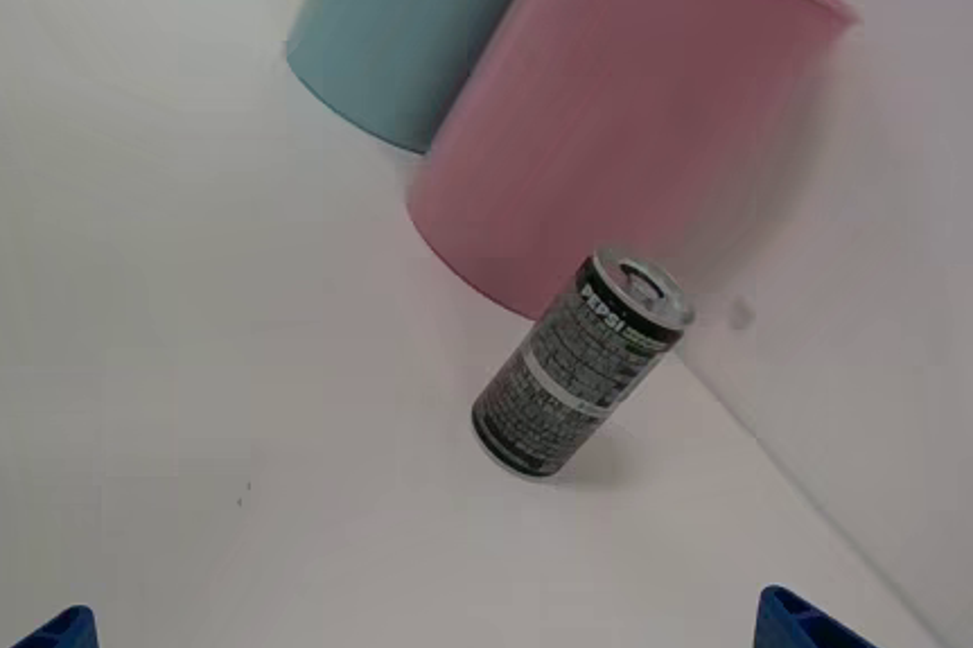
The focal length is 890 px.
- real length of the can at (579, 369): 11.0 cm
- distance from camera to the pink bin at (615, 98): 44.4 cm
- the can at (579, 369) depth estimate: 37.7 cm
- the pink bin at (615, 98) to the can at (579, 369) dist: 15.5 cm
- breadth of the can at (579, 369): 5.0 cm
